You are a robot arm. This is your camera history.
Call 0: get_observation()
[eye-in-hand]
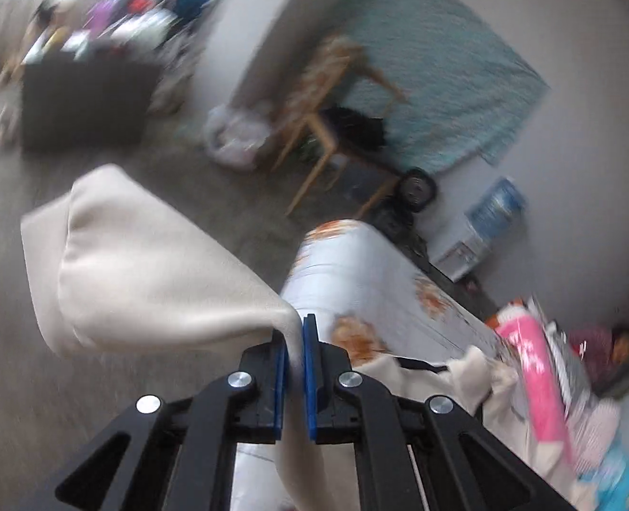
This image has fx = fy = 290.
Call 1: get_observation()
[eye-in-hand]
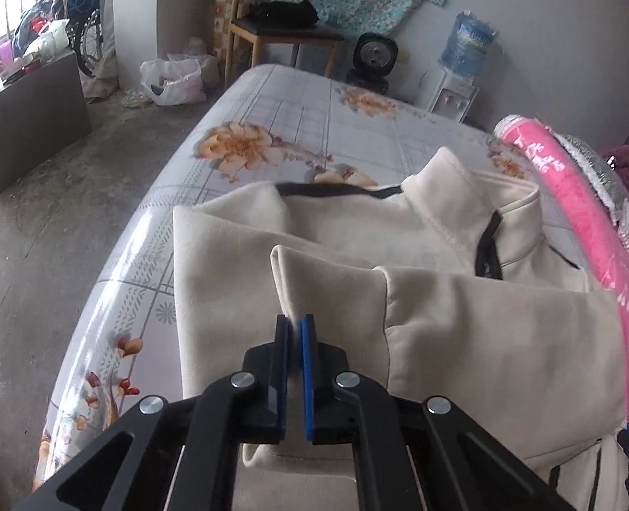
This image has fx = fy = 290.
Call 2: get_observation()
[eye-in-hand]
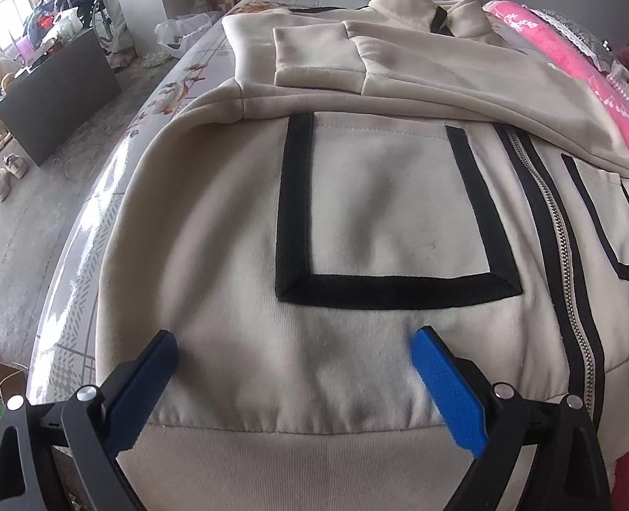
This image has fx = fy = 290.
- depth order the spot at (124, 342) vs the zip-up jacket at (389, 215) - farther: The zip-up jacket at (389, 215).
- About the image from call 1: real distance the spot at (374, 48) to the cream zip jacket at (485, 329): 1.64 meters.
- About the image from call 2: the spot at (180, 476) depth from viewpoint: 0.08 meters.
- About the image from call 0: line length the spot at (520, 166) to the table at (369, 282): 1.80 meters.
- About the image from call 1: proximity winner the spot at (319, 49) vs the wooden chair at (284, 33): The wooden chair at (284, 33).
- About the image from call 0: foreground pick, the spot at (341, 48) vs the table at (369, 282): The table at (369, 282).
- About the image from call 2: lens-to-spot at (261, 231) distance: 0.13 meters.
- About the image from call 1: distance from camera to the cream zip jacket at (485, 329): 0.16 meters.
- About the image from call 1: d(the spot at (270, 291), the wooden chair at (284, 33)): 1.10 meters.
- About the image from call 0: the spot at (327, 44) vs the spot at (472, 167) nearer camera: The spot at (327, 44).
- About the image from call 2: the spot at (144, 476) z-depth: 0.08 meters.
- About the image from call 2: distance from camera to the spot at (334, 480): 0.09 meters.
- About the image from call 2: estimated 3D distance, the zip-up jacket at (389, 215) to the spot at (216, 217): 0.08 meters.
